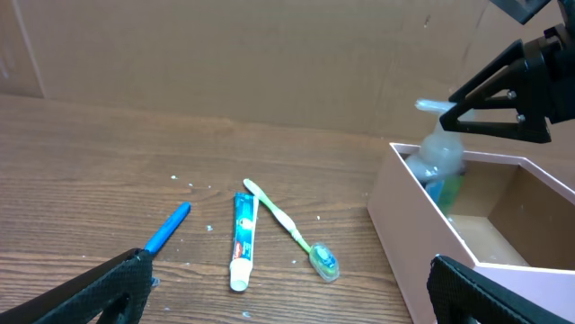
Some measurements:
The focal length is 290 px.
Query: Based on this photo, what's the distance between the spot at (250, 221) and the spot at (538, 27)?
(A) 43.4 centimeters (B) 19.9 centimeters (C) 29.4 centimeters (D) 64.0 centimeters
Result: (D)
Query: Compute the norm of the vector from the spot at (544, 49) to the spot at (508, 276).
(A) 17.3 centimeters (B) 8.5 centimeters (C) 12.1 centimeters (D) 24.6 centimeters
Result: (A)
Query: Work out how far the spot at (544, 49) is from the camera's viewpoint.
(A) 45.3 centimeters (B) 22.1 centimeters (C) 92.8 centimeters
Result: (B)
Query: closer one? the spot at (367, 244) / the spot at (508, 276)
(A) the spot at (508, 276) (B) the spot at (367, 244)
Result: (A)
Query: Depth of the spot at (399, 230) from the viewer?
(A) 31.5 centimeters (B) 56.1 centimeters (C) 17.6 centimeters
Result: (A)
